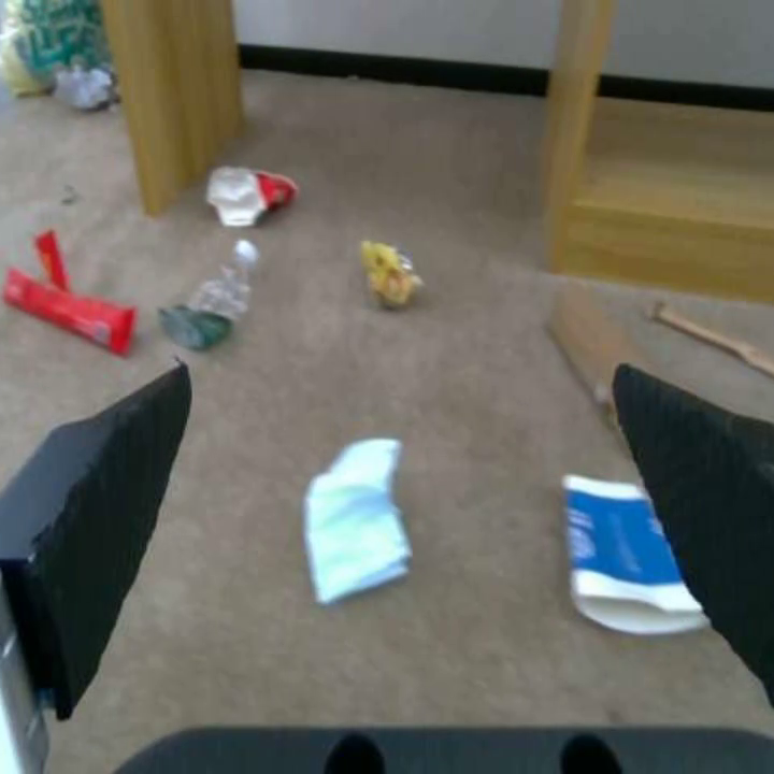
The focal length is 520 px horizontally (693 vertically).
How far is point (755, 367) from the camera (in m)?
0.65
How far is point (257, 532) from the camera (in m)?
0.51
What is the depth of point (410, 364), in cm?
66.3
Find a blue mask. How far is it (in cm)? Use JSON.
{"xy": [356, 519], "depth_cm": 47.9}
